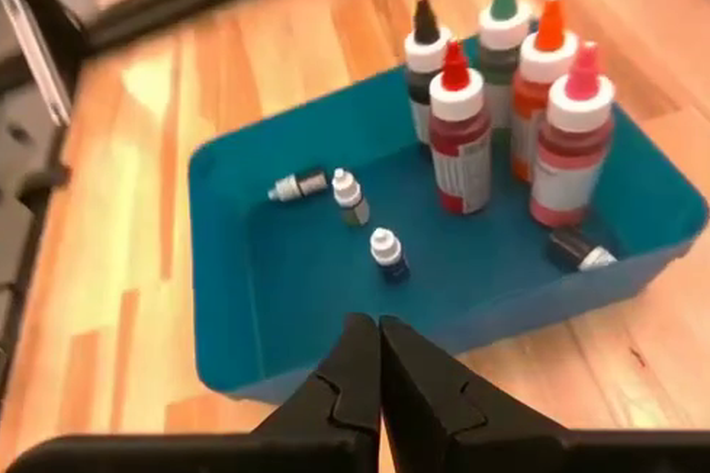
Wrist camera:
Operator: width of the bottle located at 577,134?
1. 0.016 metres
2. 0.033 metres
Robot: 2
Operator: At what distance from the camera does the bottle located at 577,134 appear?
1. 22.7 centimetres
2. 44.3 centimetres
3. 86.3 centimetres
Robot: 1
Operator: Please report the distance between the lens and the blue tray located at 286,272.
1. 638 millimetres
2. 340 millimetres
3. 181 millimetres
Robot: 2
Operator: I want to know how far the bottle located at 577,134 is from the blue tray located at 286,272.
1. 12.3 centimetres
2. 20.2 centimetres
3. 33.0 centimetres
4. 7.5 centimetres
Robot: 2
